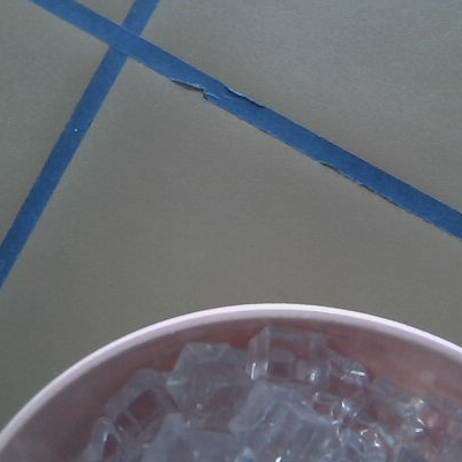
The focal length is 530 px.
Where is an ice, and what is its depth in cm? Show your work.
Location: (207, 383)
Opposite edges: (189, 419), (229, 345)
Span in the image = √((229 − 189)² + (419 − 345)²) = 84 px
Real span ≈ 3.0 cm
Depth = focal length × real span ÷ span in the image = 530 × 3.0 ÷ 84 = 18.9 cm
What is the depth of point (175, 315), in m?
0.24
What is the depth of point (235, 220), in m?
0.24
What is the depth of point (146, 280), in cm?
24.4
